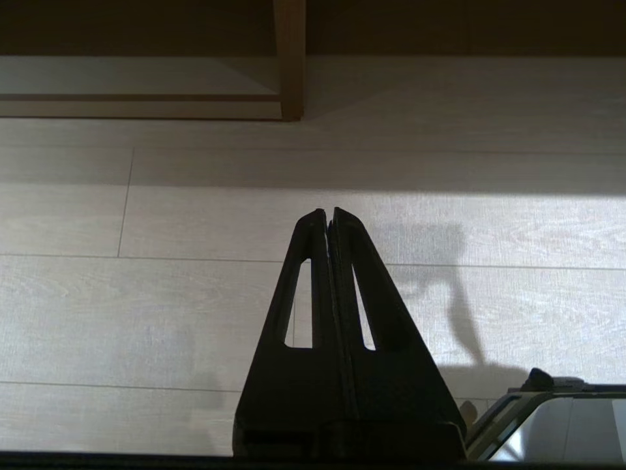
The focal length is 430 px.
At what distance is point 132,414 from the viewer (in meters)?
0.611

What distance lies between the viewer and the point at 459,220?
69.8 cm

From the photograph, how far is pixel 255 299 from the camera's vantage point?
0.660 metres

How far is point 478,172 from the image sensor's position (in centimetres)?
72.1

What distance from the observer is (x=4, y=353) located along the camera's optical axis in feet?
2.076

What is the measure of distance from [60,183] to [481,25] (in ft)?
2.626

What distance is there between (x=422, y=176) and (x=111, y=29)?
1.890 ft

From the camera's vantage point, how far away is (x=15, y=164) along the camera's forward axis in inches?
28.11

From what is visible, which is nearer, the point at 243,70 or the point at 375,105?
the point at 243,70

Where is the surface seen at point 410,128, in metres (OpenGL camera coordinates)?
(0.166, 0.182, -0.740)

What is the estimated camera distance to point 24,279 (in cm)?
66.4

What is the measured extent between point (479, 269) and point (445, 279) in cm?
5.6

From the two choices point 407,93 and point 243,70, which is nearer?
point 243,70

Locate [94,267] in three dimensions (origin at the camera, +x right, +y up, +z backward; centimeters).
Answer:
(-35.2, -5.3, -67.0)

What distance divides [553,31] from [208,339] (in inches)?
31.84

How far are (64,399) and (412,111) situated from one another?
724mm

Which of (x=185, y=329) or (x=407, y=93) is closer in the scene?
(x=185, y=329)

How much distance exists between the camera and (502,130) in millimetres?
741

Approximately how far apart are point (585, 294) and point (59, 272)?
2.717 ft

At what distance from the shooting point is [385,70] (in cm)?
77.0

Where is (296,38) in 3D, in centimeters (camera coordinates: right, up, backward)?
(-2.2, 25.4, -55.4)

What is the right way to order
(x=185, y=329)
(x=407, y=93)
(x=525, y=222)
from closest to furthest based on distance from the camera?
(x=185, y=329) < (x=525, y=222) < (x=407, y=93)

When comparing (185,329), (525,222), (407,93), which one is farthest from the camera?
(407,93)
